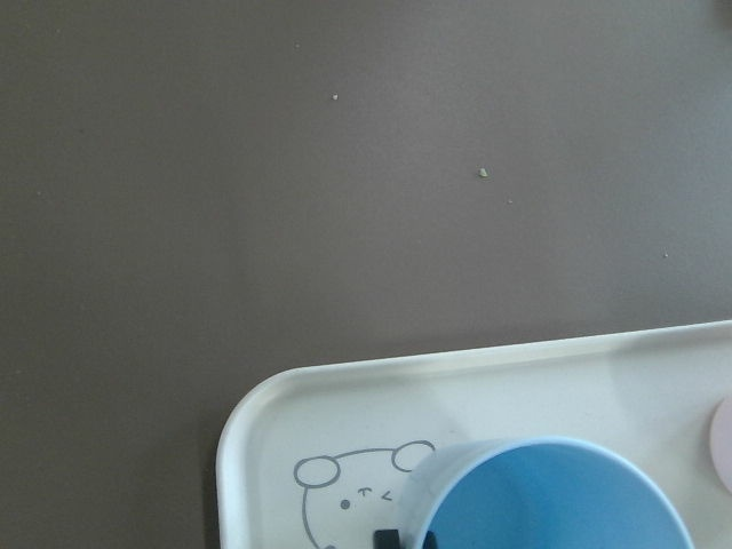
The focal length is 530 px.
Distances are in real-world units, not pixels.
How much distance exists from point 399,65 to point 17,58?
0.17 m

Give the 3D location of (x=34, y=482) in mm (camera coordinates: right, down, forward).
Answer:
(-125, 77, 200)

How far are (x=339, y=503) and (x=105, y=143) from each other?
0.18 m

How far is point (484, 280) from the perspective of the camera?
0.26 meters

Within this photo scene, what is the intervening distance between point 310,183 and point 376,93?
6.0 cm

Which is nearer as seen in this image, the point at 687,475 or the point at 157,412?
the point at 157,412

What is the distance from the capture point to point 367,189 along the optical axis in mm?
253

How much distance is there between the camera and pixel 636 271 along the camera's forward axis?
10.89 inches

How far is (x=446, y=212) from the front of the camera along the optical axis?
0.850 feet

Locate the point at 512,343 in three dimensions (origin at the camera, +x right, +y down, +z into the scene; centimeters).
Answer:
(7.0, 3.1, 25.3)

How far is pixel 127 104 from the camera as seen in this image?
23.7cm

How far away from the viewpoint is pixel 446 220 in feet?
0.85

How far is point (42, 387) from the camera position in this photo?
207 millimetres

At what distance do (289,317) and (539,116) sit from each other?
0.559 ft

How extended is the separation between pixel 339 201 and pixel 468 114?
0.09 m

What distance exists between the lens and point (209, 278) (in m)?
0.23

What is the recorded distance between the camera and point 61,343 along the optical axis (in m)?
0.21

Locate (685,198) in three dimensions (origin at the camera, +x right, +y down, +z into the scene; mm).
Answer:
(176, -44, 293)

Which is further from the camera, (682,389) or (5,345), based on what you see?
(682,389)

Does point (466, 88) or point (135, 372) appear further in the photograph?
point (466, 88)

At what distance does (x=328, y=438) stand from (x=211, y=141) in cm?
14.2
